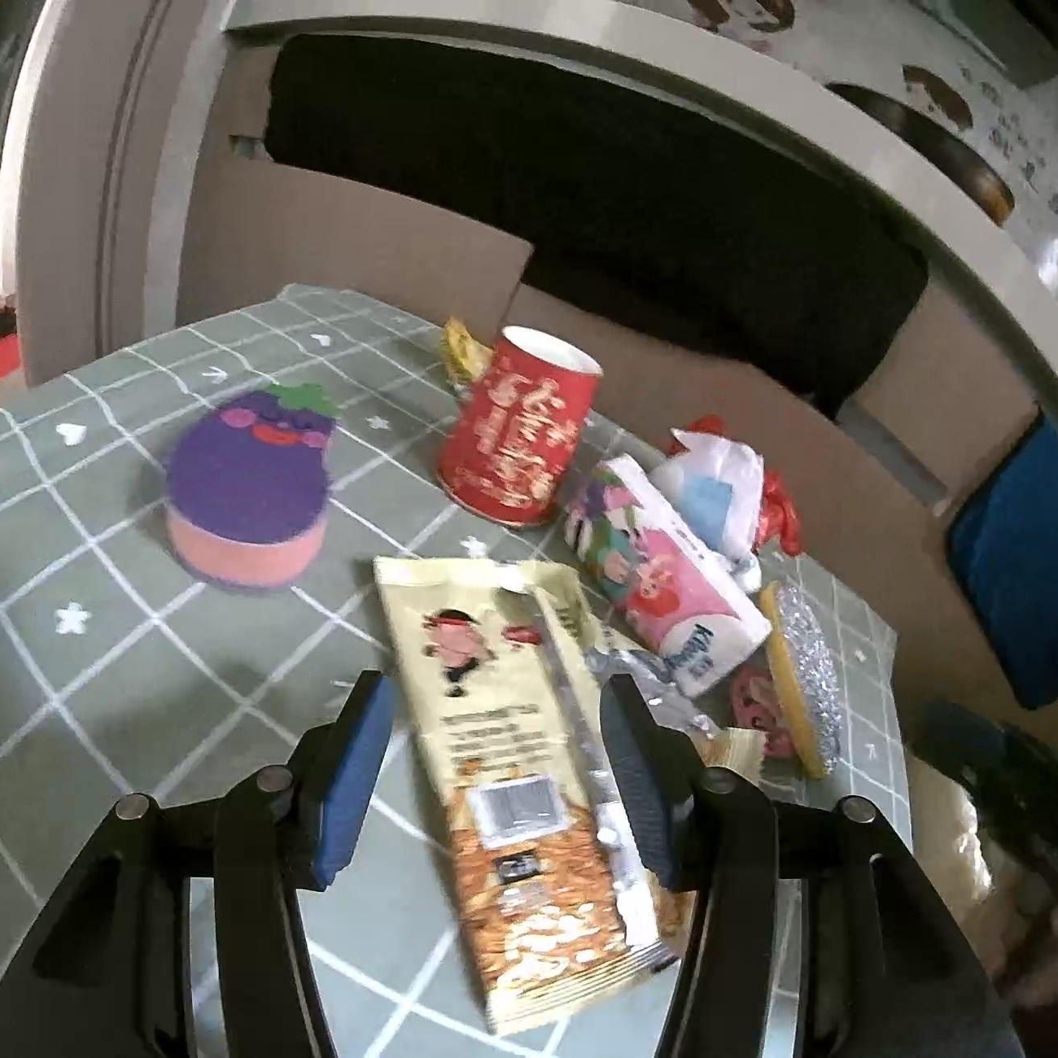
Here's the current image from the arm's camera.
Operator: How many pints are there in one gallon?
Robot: There are eight pints in one gallon.
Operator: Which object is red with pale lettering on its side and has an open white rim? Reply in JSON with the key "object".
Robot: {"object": "paper cup"}
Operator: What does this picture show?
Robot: A black two-fingered gripper reaches over a table with a green checked covering, where a purple aubergine-shaped item, a red cup, a tissue pack, snack wrappers and other small items are lying.
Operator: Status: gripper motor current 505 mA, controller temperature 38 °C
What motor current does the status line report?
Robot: 505 mA
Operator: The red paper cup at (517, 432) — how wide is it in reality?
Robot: 2 inches
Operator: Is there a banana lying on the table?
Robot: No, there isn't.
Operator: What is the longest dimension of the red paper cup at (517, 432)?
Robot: 4 inches
